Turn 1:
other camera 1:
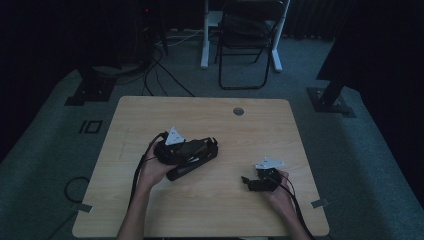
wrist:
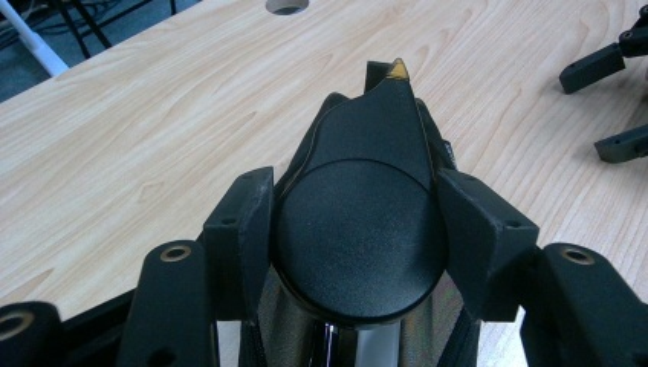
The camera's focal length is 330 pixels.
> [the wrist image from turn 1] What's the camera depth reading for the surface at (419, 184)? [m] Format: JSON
{"result_m": 0.098}
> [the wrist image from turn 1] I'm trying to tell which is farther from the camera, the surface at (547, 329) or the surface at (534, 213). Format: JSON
{"result": "surface at (534, 213)"}
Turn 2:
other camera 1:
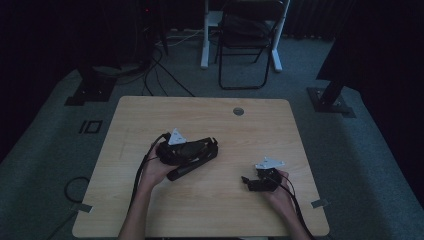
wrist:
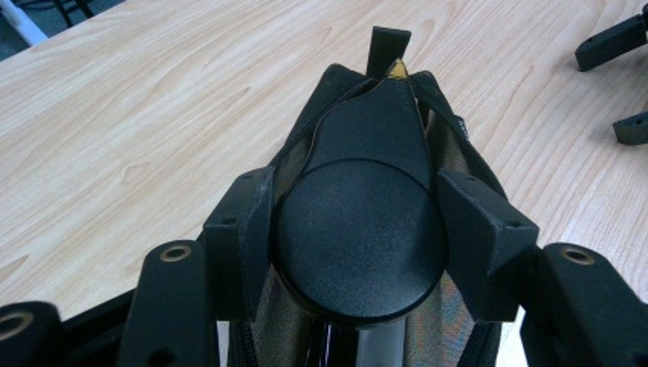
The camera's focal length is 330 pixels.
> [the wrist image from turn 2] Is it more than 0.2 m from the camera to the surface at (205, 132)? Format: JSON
{"result": true}
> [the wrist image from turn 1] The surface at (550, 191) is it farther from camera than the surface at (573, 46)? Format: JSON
{"result": false}
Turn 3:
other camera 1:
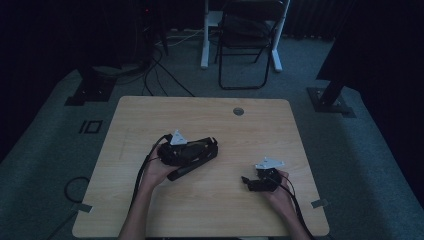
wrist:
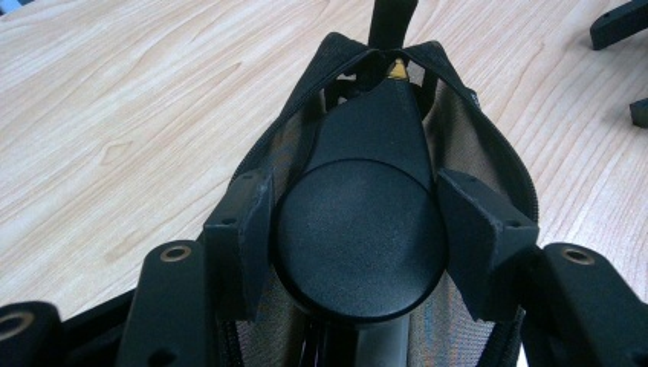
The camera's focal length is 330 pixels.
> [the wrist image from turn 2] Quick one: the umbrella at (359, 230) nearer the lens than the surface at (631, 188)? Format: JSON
{"result": true}
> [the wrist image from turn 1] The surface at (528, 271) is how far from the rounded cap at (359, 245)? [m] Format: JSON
{"result_m": 0.039}
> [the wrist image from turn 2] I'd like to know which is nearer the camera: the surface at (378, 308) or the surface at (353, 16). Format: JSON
{"result": "surface at (378, 308)"}
